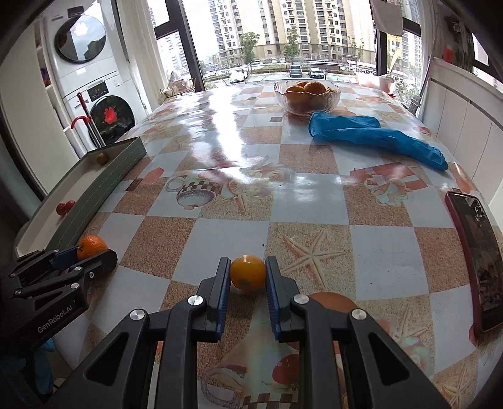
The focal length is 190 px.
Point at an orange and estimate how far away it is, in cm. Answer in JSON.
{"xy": [247, 269], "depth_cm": 11.0}
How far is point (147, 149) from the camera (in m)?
0.314
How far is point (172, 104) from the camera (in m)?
0.558
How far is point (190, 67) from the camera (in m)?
1.360
